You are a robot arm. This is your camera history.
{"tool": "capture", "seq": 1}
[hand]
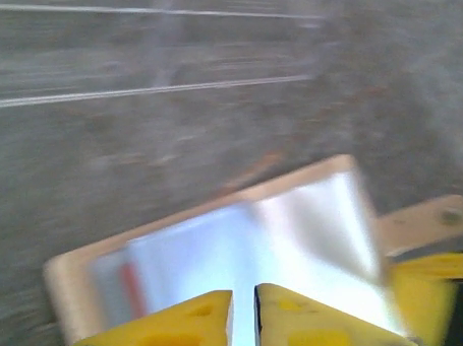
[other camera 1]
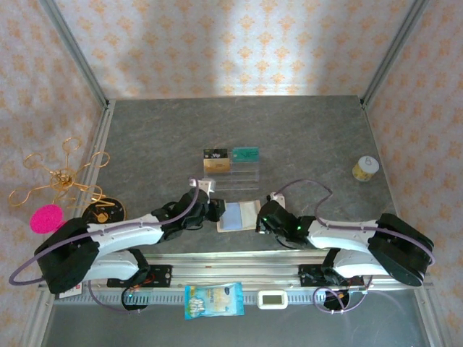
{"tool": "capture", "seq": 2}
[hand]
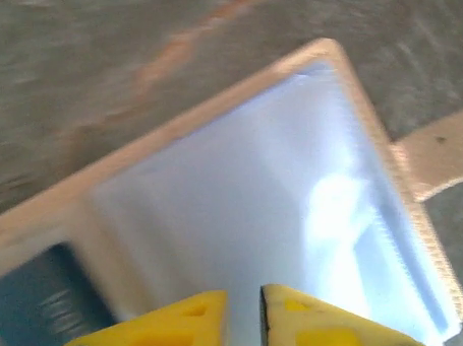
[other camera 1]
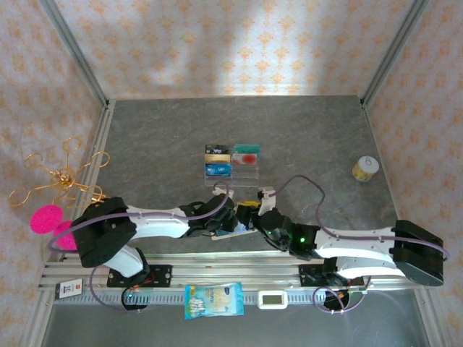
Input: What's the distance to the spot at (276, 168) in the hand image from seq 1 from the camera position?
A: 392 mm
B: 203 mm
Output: B: 203 mm
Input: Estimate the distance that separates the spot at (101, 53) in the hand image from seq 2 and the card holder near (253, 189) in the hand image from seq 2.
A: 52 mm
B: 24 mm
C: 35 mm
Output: A: 52 mm
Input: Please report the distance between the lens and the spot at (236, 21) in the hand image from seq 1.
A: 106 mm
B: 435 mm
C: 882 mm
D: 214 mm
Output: D: 214 mm
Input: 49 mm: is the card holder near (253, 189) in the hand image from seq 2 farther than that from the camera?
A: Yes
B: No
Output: A: Yes
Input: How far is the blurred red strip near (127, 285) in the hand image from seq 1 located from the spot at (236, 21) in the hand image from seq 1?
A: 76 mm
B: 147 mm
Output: B: 147 mm
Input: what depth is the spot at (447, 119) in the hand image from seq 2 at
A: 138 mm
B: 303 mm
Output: A: 138 mm
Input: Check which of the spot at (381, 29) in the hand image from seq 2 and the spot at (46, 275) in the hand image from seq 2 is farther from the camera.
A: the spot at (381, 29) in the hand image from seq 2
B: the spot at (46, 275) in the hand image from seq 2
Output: A: the spot at (381, 29) in the hand image from seq 2
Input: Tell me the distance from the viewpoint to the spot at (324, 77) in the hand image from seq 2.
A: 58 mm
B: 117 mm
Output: B: 117 mm
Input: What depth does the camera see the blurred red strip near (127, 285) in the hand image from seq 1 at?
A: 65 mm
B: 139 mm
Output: B: 139 mm
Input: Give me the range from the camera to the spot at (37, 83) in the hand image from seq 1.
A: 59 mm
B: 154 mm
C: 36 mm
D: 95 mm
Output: B: 154 mm
